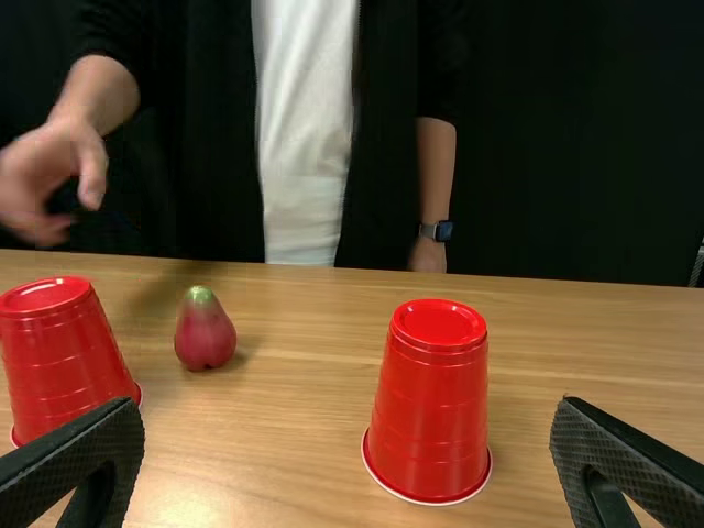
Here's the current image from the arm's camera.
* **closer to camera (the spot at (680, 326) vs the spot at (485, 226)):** spot at (680, 326)
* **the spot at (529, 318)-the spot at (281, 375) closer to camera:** spot at (281, 375)
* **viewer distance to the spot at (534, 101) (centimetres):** 69.0
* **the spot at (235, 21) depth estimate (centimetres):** 55.7
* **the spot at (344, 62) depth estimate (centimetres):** 57.3
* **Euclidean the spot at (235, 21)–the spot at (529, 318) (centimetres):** 53.3
